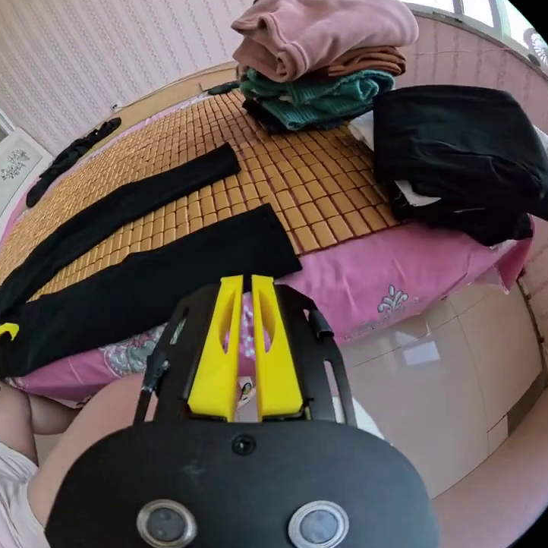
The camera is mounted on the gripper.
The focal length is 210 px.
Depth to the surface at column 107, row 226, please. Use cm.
29.4 centimetres
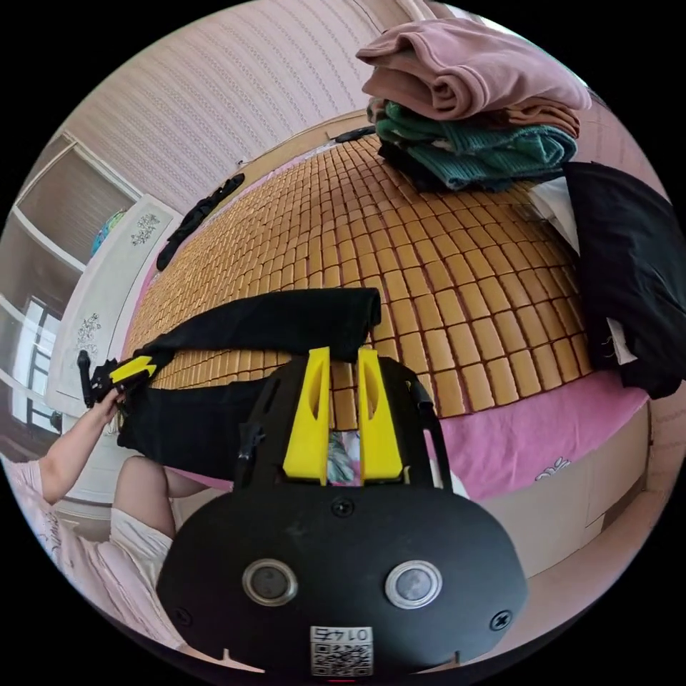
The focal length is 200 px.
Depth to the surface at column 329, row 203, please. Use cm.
27.4 centimetres
